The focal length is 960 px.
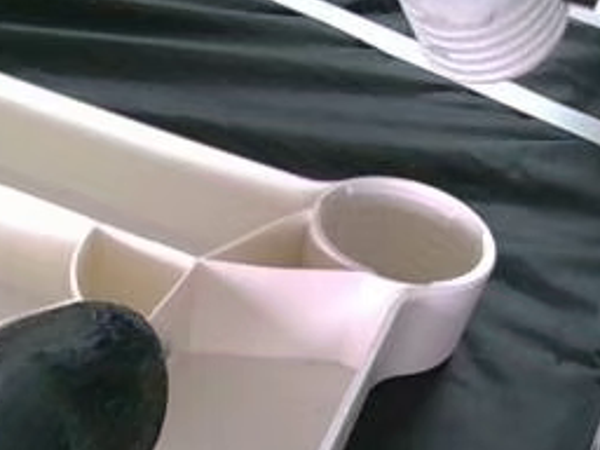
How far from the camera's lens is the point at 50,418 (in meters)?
0.075

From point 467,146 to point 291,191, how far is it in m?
0.158

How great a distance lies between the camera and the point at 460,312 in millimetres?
275

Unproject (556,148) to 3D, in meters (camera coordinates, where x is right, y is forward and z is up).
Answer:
(0.118, 0.441, 0.034)

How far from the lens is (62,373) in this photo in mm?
79

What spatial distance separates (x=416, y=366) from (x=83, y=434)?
21.2 cm

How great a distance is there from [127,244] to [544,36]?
15.5 cm

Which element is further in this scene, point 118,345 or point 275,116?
point 275,116

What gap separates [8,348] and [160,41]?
0.391 m

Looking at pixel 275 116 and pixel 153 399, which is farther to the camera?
pixel 275 116

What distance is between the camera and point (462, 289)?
267 mm

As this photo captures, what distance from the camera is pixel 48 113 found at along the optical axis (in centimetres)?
31.6

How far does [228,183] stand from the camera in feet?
0.978

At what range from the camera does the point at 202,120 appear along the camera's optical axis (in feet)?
1.306

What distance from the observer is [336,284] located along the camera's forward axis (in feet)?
0.818

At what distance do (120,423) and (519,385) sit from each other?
0.747 ft

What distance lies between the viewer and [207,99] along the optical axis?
415 millimetres

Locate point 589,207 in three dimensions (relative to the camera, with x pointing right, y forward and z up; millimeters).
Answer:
(123, 405, 7)

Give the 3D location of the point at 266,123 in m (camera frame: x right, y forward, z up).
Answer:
(-0.014, 0.407, 0.042)

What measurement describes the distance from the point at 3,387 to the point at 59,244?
18.9 centimetres
